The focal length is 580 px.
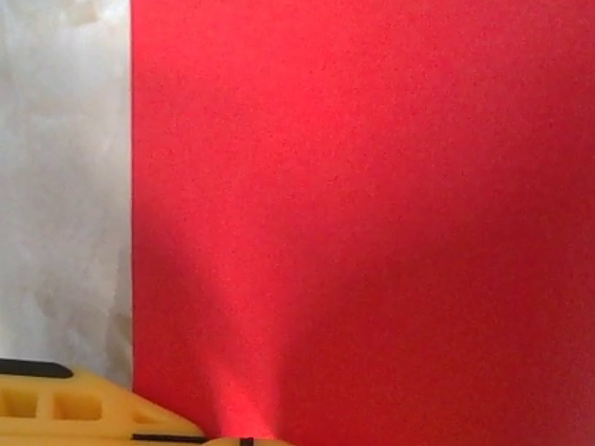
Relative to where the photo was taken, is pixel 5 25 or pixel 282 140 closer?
pixel 282 140

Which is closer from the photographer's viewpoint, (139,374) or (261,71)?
(261,71)

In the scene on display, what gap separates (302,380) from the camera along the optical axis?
0.102m

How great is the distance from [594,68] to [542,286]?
0.088 ft

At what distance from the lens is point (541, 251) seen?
76 millimetres

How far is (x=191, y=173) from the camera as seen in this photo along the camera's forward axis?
109 millimetres

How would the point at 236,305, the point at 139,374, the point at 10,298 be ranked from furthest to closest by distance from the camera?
1. the point at 10,298
2. the point at 139,374
3. the point at 236,305

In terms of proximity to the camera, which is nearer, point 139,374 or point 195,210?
point 195,210

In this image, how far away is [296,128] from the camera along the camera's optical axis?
0.308 feet

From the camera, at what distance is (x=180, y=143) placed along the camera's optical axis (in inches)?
4.32

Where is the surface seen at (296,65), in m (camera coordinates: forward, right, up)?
(0.092, 0.000, 0.025)

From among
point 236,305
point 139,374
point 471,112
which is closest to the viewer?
point 471,112

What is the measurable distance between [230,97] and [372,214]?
0.033 m

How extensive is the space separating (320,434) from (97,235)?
0.068m

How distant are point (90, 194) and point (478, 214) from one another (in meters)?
0.088

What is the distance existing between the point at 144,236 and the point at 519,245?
0.075 m

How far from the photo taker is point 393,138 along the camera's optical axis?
3.34 inches

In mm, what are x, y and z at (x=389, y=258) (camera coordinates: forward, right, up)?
(88, 14, -5)

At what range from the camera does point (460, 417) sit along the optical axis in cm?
8.6

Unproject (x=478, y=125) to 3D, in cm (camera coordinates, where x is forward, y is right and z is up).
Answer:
(7.8, 2.3, 1.3)

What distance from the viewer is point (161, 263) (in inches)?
4.69

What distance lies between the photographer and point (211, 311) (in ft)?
0.370
